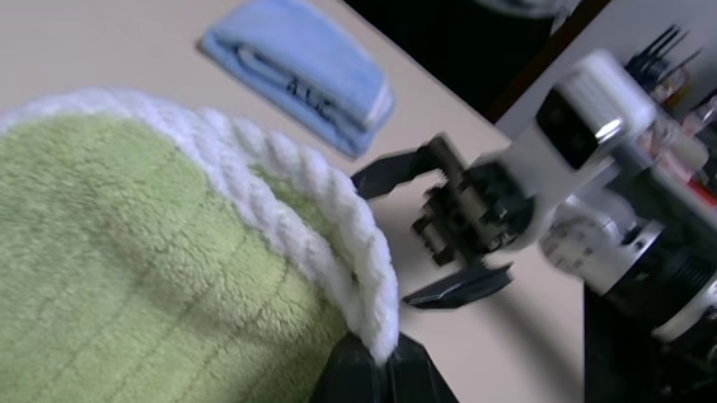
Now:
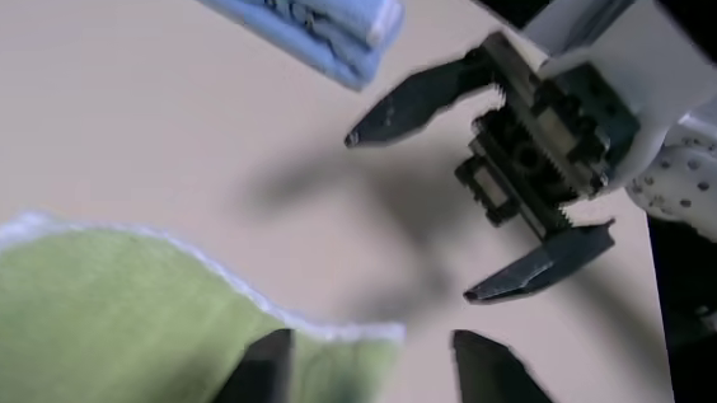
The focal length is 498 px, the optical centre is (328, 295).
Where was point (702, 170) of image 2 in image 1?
[587, 240]
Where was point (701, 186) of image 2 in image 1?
[587, 251]
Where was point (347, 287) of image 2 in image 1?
hidden
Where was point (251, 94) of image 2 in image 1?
hidden
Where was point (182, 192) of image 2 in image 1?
hidden
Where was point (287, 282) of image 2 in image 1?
hidden
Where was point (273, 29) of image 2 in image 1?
[293, 108]
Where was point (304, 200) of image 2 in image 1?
hidden
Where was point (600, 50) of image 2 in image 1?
[516, 150]
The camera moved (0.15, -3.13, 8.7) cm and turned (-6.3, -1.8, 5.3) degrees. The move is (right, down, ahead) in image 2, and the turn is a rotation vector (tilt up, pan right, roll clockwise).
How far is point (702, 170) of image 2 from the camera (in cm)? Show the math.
Same point in image 1: (587, 240)
Lens distortion: small
Without the rotation = (587, 240) rotated by (6.3, 1.8, -5.3) degrees = (604, 157)
Parallax in x = 604 - 702 = -98 px
Pixels from centre = 604 - 328 = 276 px
Depth = (focal length * move right - pixels from centre * move ahead) / parallax = (498 * 0.15 - 276 * 8.7) / (-98) = (74.7 - 2401.2) / (-98) = -2326.5 / (-98) = 23.7 cm
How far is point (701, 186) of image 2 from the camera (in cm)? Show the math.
Same point in image 1: (587, 251)
Lens distortion: small
Without the rotation = (587, 251) rotated by (6.3, 1.8, -5.3) degrees = (604, 168)
Parallax in x = 604 - 701 = -97 px
Pixels from centre = 604 - 328 = 276 px
Depth = (focal length * move right - pixels from centre * move ahead) / parallax = (498 * 0.15 - 276 * 8.7) / (-97) = (74.7 - 2401.2) / (-97) = -2326.5 / (-97) = 24.0 cm
